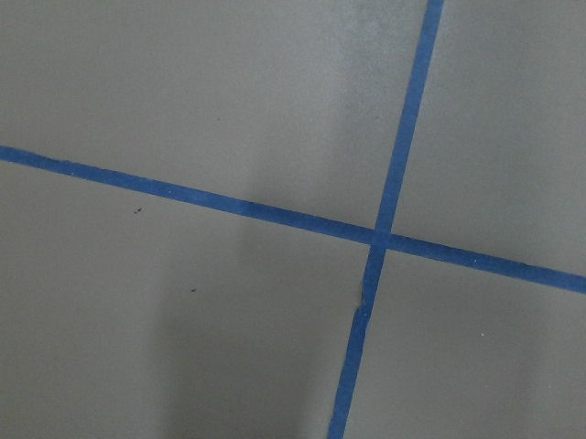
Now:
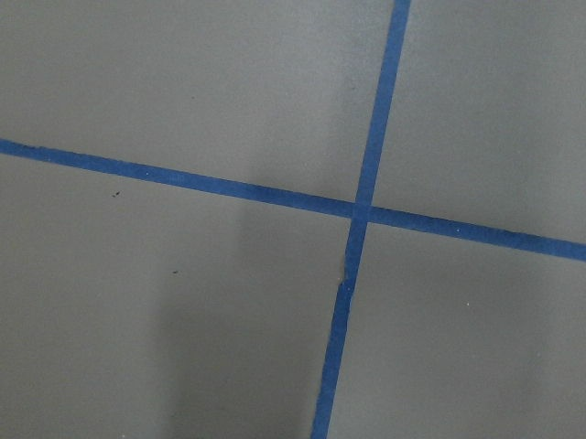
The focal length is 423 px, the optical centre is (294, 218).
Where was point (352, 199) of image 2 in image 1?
[372, 226]
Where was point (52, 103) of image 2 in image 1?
[77, 117]
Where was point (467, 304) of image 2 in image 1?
[481, 334]
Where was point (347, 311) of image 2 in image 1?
[363, 336]
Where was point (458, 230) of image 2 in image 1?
[475, 260]
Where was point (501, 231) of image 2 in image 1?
[517, 264]
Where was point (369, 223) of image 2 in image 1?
[388, 250]
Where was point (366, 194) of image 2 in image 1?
[386, 222]
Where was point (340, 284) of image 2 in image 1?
[356, 310]
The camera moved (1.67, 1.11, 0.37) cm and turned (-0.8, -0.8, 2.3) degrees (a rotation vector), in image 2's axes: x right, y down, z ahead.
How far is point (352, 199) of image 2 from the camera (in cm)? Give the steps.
Same point in image 1: (372, 226)
Lens distortion: small
With the camera's turn undone = (372, 226) rotated by (0.8, 0.8, -2.3) degrees = (378, 217)
Parallax in x = 378 − 352 = 26 px
Pixels from centre = 378 − 294 = 84 px
Depth = (focal length × move right − pixels from centre × move ahead) / parallax = (423 × 1.67 − 84 × 0.37) / 26 = (706.41 − 31.08) / 26 = 675.33 / 26 = 26.0 cm
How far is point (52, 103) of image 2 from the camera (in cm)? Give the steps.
Same point in image 1: (77, 117)
Lens distortion: small
With the camera's turn undone = (77, 117) rotated by (0.8, 0.8, -2.3) degrees = (80, 120)
Parallax in x = 80 − 52 = 28 px
Pixels from centre = 80 − 294 = -214 px
Depth = (focal length × move right − pixels from centre × move ahead) / parallax = (423 × 1.67 − (-214) × 0.37) / 28 = (706.41 − (-79.18)) / 28 = 785.59 / 28 = 28.1 cm
